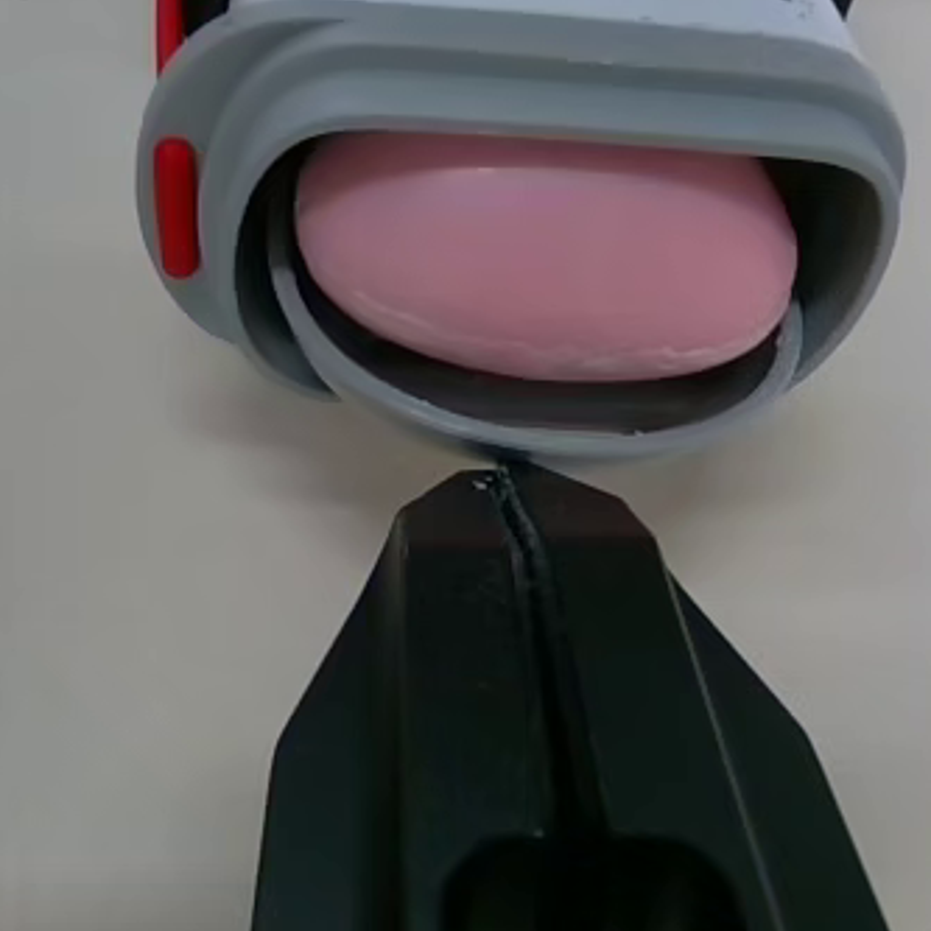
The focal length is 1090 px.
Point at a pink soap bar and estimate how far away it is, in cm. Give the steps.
Pixel: (546, 255)
Opposite edges: (300, 245), (794, 274)
Span in the image = √((794 - 300)² + (274 - 245)²) = 495 px
Physical span ≈ 4.8 cm
Depth = focal length × physical span / span in the image = 1090 × 4.8 / 495 = 10.6 cm
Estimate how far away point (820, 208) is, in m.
0.115
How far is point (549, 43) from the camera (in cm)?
9.8
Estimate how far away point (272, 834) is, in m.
0.061
